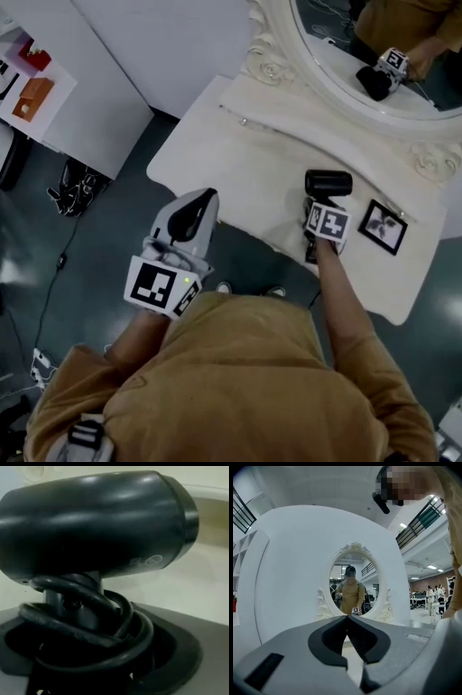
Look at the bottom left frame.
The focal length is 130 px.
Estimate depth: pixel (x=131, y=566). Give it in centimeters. Roughly 9.0 cm
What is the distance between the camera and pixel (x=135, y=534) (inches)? Roughly 2.8 in
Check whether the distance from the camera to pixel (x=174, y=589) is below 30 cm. Yes
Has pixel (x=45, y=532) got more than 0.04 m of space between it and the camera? Yes
